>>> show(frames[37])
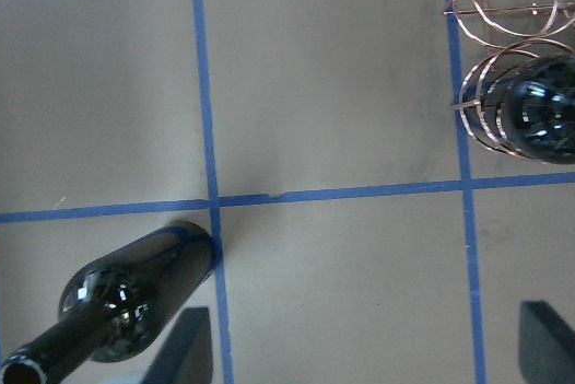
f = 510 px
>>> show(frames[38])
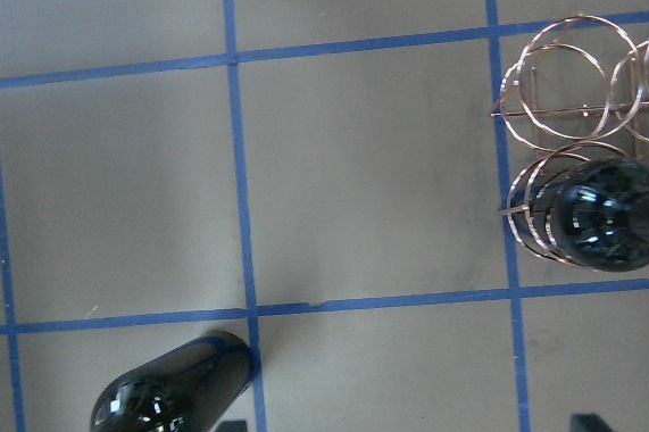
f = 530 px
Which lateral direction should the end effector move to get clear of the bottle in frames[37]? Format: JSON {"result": "right"}
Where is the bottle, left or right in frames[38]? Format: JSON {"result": "left"}
